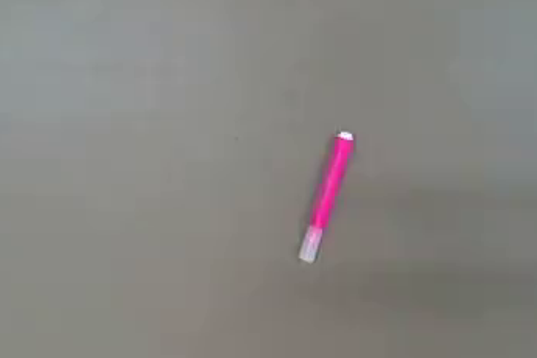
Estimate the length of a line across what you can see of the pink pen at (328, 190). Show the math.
Actual size: about 13.3 cm
Edges: (305, 262), (347, 133)
Size in pixels = sqrt((347 - 305)^2 + (262 - 133)^2) = 136 px
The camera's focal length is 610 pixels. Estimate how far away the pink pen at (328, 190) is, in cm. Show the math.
Depth = focal length * actual size / size in pixels = 610 * 13.3 / 136 = 59.7 cm
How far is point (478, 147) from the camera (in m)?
0.59
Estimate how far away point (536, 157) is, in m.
0.59
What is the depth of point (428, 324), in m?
0.62
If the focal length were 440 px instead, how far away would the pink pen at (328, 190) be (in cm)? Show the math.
Depth = focal length * actual size / size in pixels = 440 * 13.3 / 136 = 43.0 cm
